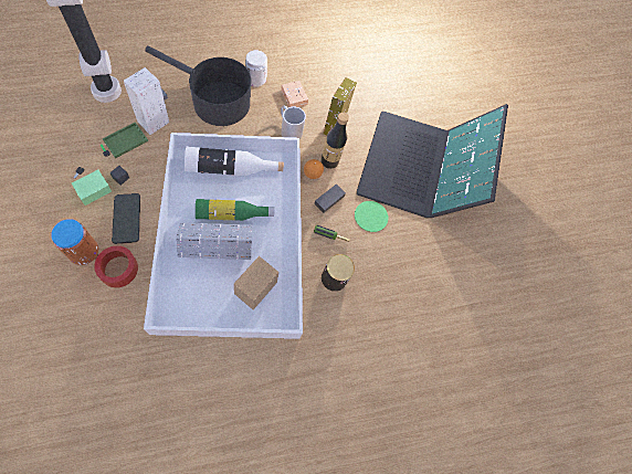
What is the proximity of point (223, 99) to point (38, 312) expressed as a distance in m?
0.870

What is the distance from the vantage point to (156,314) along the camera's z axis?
3.925 ft

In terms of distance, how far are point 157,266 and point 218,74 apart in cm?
71.5

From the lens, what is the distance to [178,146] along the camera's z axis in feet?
4.575

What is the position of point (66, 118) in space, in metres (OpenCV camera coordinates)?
(-0.822, -0.389, 1.390)

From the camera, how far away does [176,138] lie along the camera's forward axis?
1355 millimetres

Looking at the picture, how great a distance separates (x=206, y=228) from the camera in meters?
1.237

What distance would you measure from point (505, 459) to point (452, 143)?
904mm

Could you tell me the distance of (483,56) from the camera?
174.0cm

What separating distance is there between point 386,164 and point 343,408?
747mm

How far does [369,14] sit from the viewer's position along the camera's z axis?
1756 mm

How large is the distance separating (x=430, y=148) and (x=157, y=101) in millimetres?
895

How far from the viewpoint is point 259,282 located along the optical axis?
117.0cm

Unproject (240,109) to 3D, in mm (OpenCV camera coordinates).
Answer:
(-246, -414, 1425)

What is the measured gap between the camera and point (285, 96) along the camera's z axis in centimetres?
152.4

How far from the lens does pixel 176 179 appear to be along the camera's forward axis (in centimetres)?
135.8

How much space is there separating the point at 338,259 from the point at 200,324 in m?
0.410

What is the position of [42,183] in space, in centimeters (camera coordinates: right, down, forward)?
(-83.6, -16.0, 129.2)
